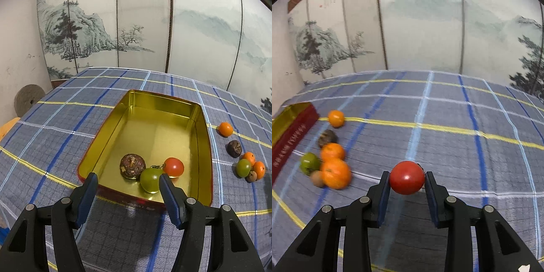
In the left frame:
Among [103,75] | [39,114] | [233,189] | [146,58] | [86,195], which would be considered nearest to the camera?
[86,195]

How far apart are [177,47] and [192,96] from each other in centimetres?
54.2

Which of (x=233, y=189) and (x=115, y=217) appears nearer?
(x=115, y=217)

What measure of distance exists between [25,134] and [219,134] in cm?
50.0

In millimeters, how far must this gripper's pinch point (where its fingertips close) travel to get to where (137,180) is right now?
68

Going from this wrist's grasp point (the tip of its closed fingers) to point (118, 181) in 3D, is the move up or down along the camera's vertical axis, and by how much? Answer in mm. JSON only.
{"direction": "down", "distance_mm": 30}

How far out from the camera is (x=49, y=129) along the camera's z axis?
0.853 ft

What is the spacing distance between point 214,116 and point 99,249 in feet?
1.347

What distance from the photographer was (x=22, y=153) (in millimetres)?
205

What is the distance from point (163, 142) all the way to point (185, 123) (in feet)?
0.305

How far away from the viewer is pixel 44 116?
0.978ft

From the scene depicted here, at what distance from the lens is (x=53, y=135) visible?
0.814 ft

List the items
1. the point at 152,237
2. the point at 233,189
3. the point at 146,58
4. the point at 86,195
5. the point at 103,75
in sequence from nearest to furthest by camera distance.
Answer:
the point at 86,195, the point at 152,237, the point at 233,189, the point at 103,75, the point at 146,58

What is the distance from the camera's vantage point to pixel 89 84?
438mm

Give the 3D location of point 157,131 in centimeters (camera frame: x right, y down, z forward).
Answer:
(4.5, -0.9, 26.6)

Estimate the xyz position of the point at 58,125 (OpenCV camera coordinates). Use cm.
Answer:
(-18.6, -2.8, 27.1)

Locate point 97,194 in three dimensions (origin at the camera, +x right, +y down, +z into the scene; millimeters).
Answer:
(-57, 86, 169)

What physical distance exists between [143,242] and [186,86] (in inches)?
20.10

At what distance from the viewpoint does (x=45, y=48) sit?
970mm

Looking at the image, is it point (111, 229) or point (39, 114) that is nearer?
point (111, 229)

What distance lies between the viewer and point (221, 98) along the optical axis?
0.433 m

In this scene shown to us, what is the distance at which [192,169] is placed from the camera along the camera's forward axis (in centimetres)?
20.7

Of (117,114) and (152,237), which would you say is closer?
(152,237)

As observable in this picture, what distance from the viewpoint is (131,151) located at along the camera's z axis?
228mm

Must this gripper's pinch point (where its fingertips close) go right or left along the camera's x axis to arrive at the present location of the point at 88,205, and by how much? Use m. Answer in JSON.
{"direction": "left", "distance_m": 0.024}

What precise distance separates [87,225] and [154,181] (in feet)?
0.363

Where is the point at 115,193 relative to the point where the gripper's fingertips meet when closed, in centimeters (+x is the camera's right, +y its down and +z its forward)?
(-1.4, 2.4, 0.4)
